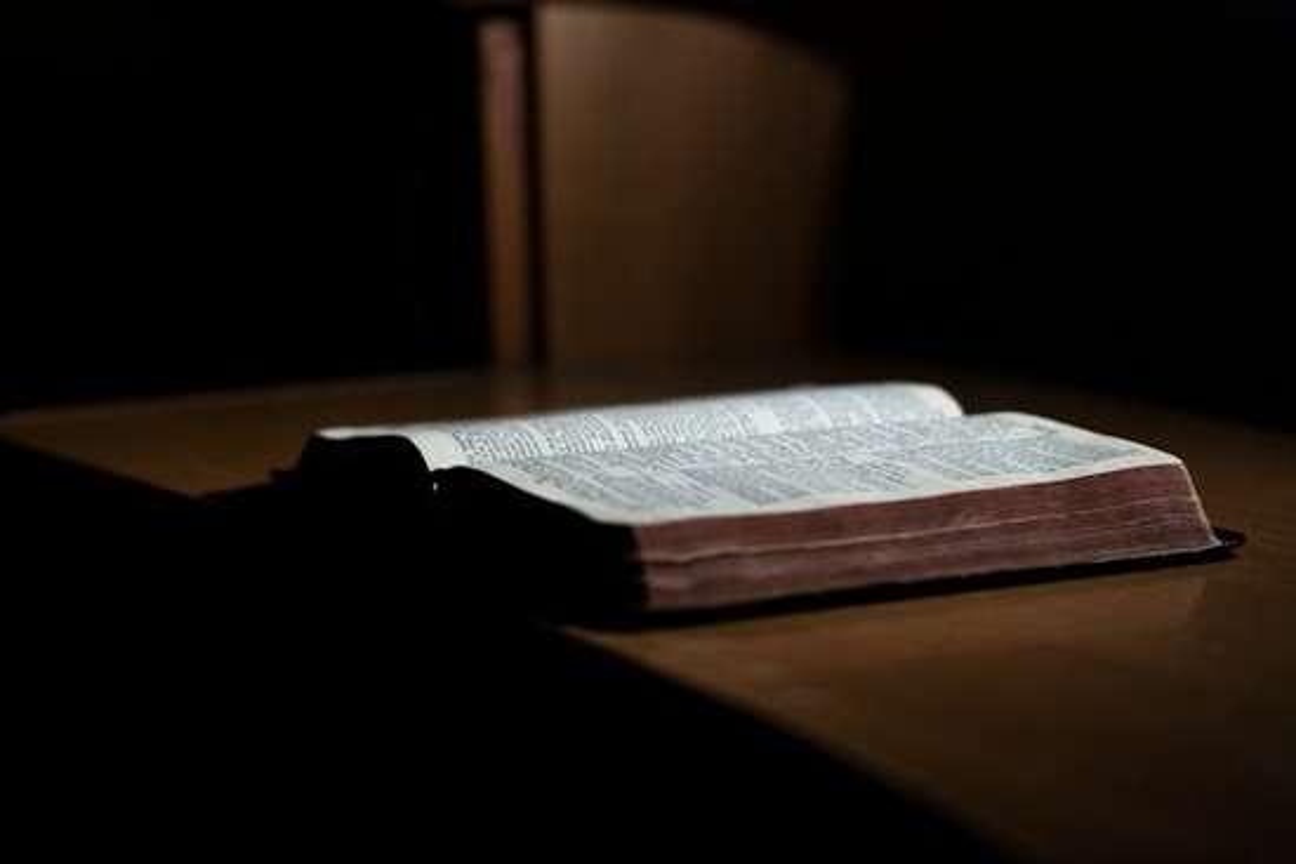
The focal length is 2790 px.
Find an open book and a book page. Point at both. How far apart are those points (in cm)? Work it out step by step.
Open book: pixel (797, 490), depth: about 84.6 cm
Book page: pixel (818, 467), depth: about 88.4 cm
Difference in the image plane: about 1.1 cm
Depth difference = 88.4 - 84.6 = 3.8 cm
Distance = sqrt(difference in the image plane^2 + depth difference^2) = sqrt(1.1^2 + 3.8^2) = 4.0 cm
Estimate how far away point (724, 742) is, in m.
0.75
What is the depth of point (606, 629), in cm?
80.2
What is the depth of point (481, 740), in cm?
88.6
